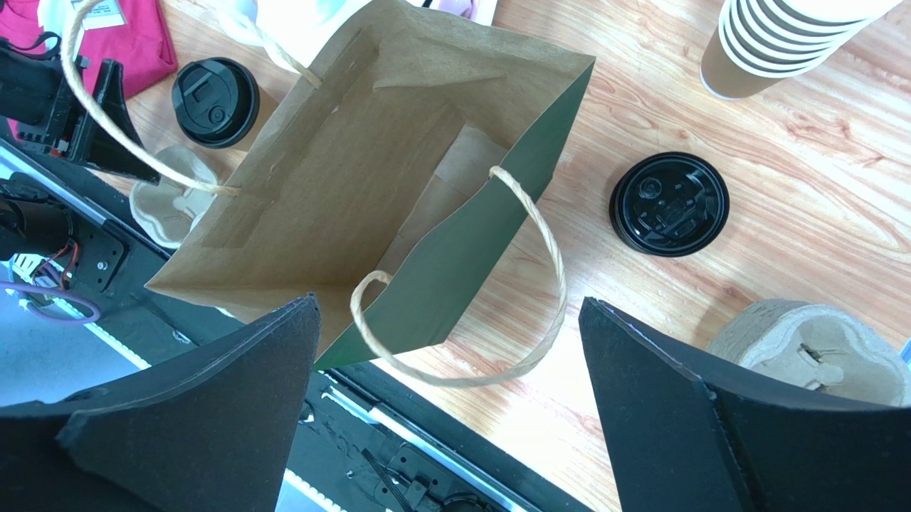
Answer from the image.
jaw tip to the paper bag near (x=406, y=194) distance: 31 cm.
